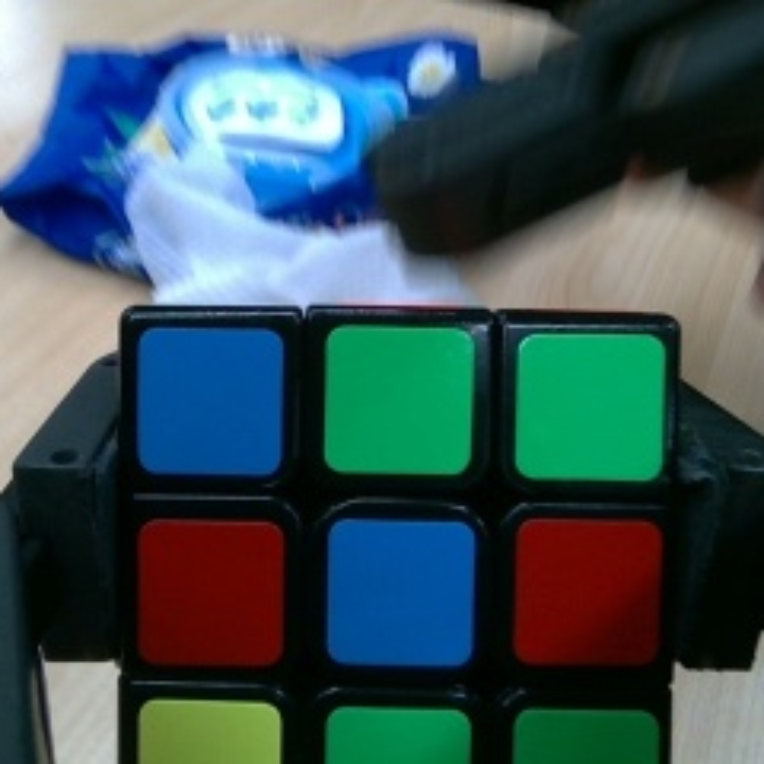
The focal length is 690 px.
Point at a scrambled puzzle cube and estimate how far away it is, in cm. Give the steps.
Position in the image: (396, 488)
Edges: (119, 534), (663, 534)
Apparent size = 663 − 119 = 544 px
True size ≈ 5.7 cm
Distance from the camera = focal length × true size ÷ apparent size = 690 × 5.7 ÷ 544 = 7.2 cm
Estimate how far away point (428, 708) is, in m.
0.067
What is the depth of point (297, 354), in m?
0.074
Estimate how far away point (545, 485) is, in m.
0.070
